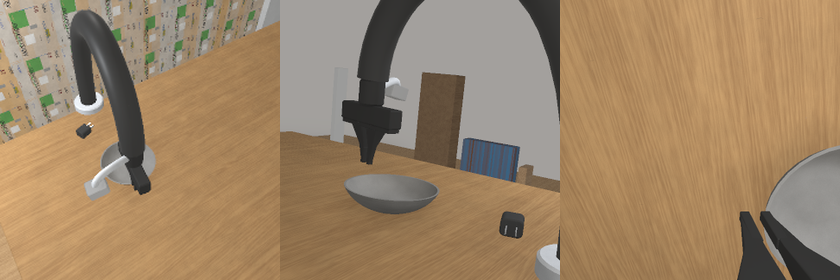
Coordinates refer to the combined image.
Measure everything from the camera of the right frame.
The estimated depth of the spot at (650, 54) from the camera is 0.133 m.
The distance from the camera to the spot at (791, 99) is 0.144 m.
Of the bowl @ (834, 205) and the spot at (570, 36), the camera is farther from the bowl @ (834, 205).
The camera is separated from the spot at (833, 140) by 0.154 m.
The 3D distance between the spot at (717, 226) and the spot at (833, 140) comes to 0.151 m.
Of the spot at (618, 276) and the spot at (793, 9), the camera is closer to the spot at (793, 9).
The distance between the lens and the spot at (717, 226) is 0.174 m.
The distance from the bowl @ (834, 205) to the spot at (650, 54) is 0.240 m.
